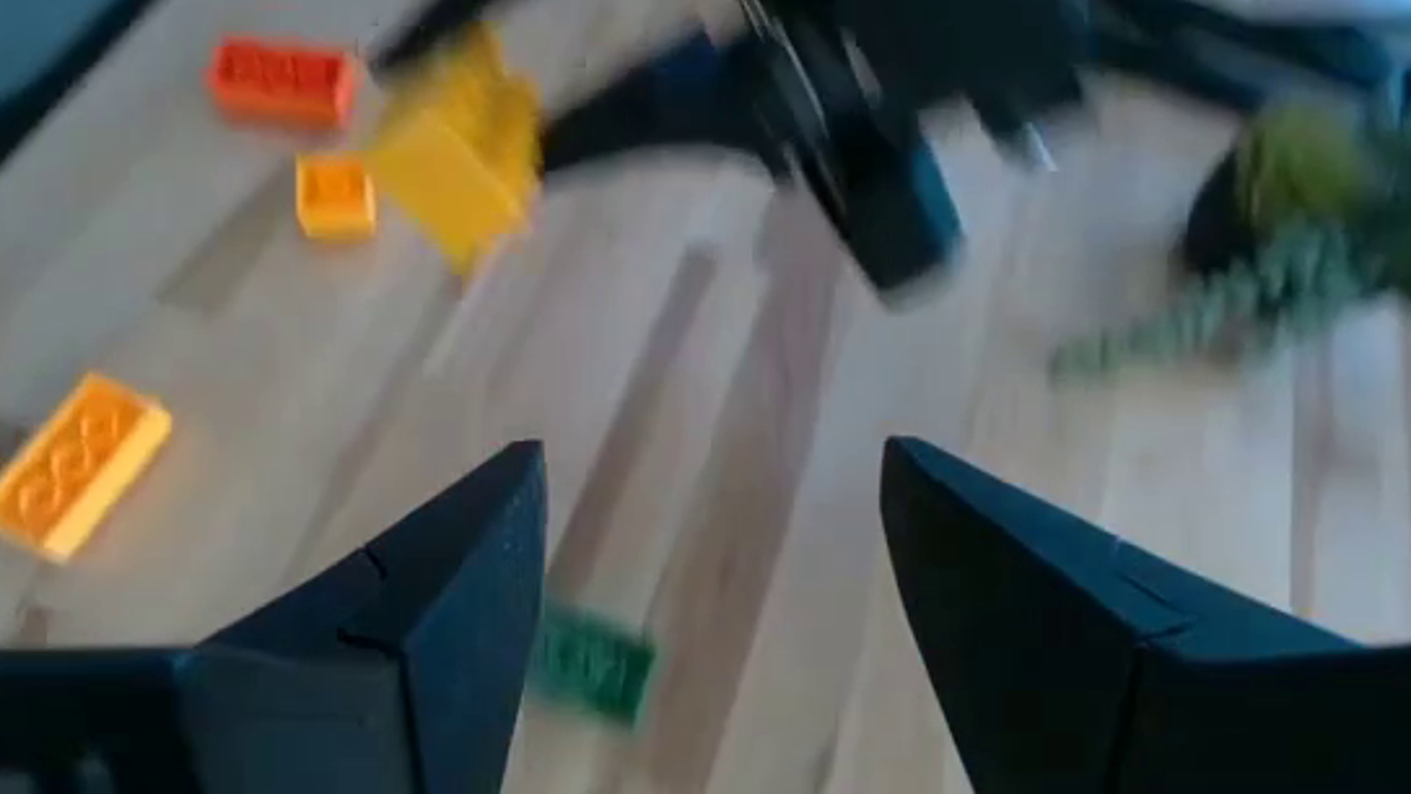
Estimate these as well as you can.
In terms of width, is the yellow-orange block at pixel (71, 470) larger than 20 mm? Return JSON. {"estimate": true}
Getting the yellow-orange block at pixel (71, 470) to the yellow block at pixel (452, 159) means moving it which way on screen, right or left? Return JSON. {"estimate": "right"}
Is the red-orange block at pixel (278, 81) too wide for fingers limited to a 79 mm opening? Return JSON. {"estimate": false}
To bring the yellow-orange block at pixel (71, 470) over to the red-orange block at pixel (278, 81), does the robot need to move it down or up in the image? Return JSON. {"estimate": "up"}
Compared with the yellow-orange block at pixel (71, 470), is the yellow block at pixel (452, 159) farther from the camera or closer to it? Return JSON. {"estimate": "closer"}
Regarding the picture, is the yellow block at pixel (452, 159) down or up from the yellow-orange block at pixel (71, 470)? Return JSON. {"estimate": "up"}
